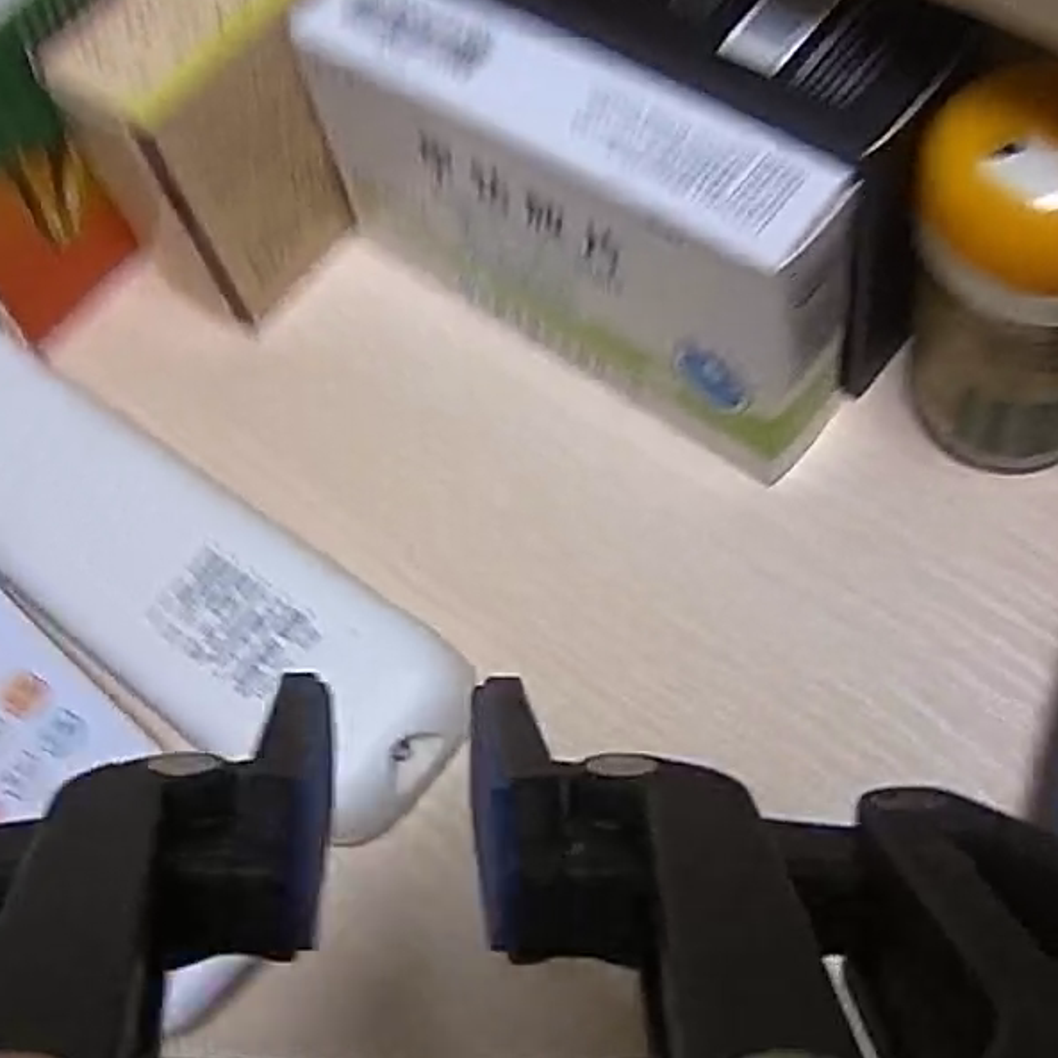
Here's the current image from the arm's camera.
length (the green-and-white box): 12.7 centimeters
